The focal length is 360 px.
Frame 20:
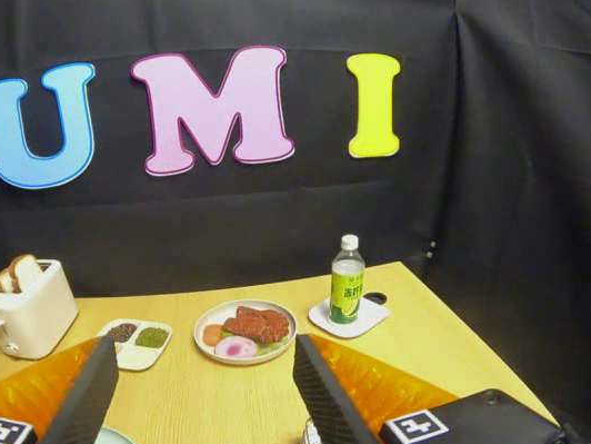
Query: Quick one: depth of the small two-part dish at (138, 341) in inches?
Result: 25.7 inches
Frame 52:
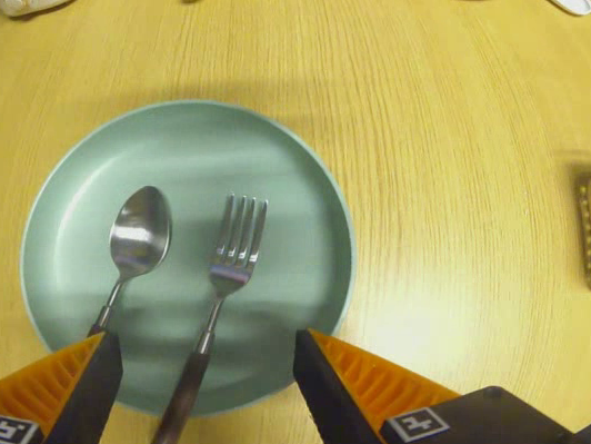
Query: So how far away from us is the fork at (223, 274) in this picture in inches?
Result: 8.2 inches
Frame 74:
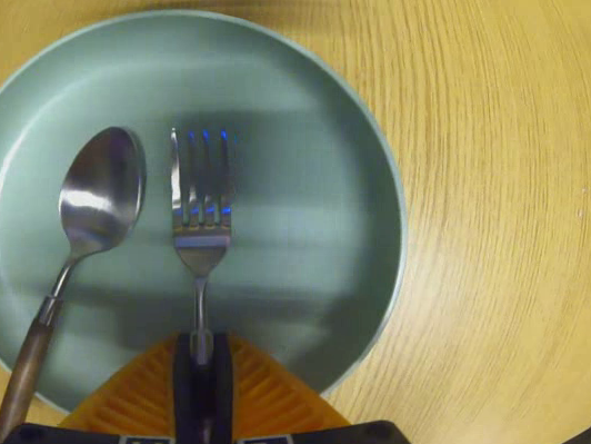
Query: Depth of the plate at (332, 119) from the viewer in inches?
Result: 5.7 inches
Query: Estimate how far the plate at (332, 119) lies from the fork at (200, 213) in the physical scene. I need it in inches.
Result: 2.8 inches
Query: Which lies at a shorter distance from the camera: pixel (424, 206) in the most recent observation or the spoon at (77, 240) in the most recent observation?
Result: The spoon at (77, 240) in the most recent observation
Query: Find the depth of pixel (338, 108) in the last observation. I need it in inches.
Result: 5.6 inches
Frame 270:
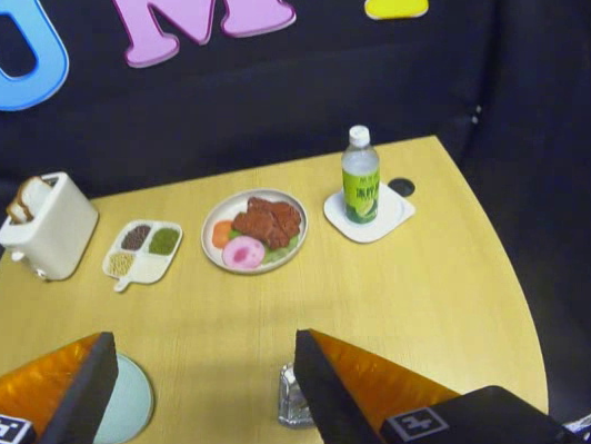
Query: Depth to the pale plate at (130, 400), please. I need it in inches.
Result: 18.6 inches
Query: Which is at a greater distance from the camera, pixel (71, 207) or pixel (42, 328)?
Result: Pixel (71, 207)
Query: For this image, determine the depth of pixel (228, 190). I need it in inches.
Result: 32.1 inches
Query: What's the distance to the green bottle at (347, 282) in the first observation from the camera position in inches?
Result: 26.6 inches
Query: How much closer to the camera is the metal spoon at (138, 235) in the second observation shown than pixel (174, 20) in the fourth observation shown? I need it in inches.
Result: 15.2 inches
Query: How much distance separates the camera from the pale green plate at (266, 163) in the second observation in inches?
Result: 8.8 inches
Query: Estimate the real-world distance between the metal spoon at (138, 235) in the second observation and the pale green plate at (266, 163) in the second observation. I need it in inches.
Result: 3.7 inches
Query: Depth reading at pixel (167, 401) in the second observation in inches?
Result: 7.1 inches
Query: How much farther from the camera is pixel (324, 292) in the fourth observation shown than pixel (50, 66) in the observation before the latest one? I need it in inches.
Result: 18.1 inches
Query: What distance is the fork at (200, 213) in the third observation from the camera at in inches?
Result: 5.6 inches
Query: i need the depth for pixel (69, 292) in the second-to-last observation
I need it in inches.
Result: 5.9 inches
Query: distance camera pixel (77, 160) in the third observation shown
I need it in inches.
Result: 5.6 inches
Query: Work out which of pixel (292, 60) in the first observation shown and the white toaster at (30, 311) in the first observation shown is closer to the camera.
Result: The white toaster at (30, 311) in the first observation shown
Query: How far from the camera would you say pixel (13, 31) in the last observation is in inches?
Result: 19.6 inches
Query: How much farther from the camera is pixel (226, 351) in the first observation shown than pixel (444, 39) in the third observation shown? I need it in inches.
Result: 18.2 inches
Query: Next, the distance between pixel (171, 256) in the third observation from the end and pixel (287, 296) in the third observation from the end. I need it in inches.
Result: 3.0 inches
